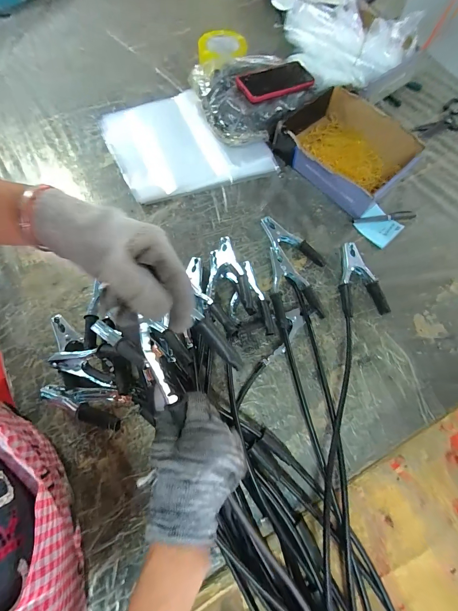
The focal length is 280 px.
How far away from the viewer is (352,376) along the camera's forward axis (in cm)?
47.2

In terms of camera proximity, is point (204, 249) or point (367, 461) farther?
point (204, 249)

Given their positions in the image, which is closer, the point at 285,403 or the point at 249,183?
the point at 285,403

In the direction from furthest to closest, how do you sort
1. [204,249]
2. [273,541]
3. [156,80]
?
[156,80], [204,249], [273,541]

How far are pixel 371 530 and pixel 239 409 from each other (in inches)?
9.99

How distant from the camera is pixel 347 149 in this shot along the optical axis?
603 millimetres

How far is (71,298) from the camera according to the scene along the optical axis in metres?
0.500

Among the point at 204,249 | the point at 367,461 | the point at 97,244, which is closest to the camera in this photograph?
the point at 97,244

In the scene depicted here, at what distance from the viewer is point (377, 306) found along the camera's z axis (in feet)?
1.666

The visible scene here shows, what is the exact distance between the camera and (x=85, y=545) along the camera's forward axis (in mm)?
379

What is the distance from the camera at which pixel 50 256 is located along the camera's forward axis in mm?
530

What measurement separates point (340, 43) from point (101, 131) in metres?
0.569

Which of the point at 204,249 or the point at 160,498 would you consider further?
the point at 204,249

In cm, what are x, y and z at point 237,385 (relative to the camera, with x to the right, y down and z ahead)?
(1.4, 13.4, 46.3)

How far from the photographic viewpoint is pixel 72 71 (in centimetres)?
70.1

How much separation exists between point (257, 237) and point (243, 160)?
0.187 meters

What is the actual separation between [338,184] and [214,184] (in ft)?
0.817

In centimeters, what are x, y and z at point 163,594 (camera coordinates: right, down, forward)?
(-4.9, 21.4, 20.7)

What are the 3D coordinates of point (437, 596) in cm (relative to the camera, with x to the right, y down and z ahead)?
(29.0, 40.4, 38.6)

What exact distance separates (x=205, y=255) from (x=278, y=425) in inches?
12.81

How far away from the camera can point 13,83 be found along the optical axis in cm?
65.0

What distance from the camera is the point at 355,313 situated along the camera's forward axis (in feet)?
1.670

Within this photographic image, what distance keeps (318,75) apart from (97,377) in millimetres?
751
